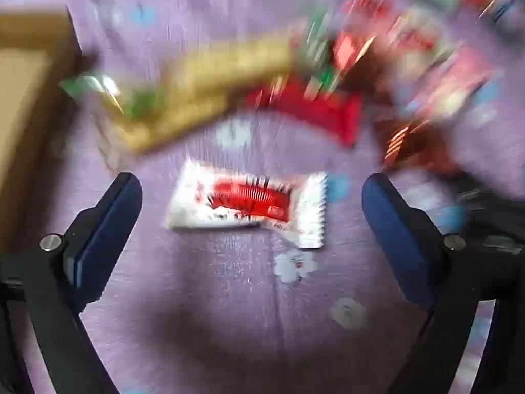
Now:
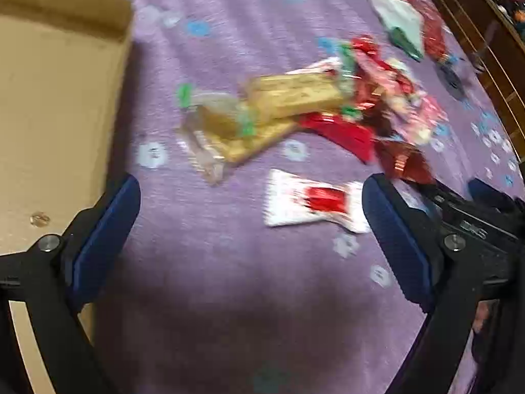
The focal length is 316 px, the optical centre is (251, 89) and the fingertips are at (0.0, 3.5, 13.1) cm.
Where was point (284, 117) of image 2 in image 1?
[214, 94]
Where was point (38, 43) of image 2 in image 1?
[0, 69]
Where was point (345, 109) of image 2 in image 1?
[316, 79]
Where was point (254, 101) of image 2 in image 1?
[169, 78]
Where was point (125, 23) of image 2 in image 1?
[63, 32]
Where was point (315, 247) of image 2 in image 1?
[241, 263]
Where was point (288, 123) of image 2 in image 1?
[220, 101]
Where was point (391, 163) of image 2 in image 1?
[387, 144]
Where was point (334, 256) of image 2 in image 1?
[273, 281]
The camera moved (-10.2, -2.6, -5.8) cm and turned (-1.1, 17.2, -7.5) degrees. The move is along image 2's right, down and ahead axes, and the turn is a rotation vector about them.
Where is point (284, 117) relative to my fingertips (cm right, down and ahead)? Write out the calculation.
Same point in image 1: (214, 94)
Lens distortion: small
Without the rotation = (214, 94) rotated by (1.1, -17.2, 7.5) degrees = (111, 76)
Disparity in x = 111 - 284 = -173 px
Pixels from centre = 111 - 251 = -140 px
Depth = (focal length * move right - pixels from centre * move ahead) / disparity = (316 * (-10.2) - (-140) * (-5.8)) / (-173) = (-3223.2 - 812) / (-173) = -4035.2 / (-173) = 23.3 cm
Right of the camera = (x - centre x) * depth / focal length = (284 - 251) * 23.3 / 316 = 2.4 cm
Down from the camera = (y - centre y) * depth / focal length = (117 - 89) * 23.3 / 316 = 2.1 cm
From the fingertips = (right, down, depth) - fingertips = (2.4, 2.1, 23.3) - (0.0, 3.5, 13.1) = (2.4, -1.4, 10.2) cm
Would closing now pinch that exact spot? no
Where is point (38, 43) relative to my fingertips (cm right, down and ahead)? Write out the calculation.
Same point in image 1: (0, 69)
Lens distortion: too large to triangulate
Estimated depth: about 18.7 cm
Right of the camera: about -15.2 cm
Down from the camera: about -3.3 cm
From the fingertips = (right, down, depth) - fingertips = (-15.2, -3.3, 18.7) - (0.0, 3.5, 13.1) = (-15.2, -6.8, 5.6) cm
Would closing now pinch that exact spot? no
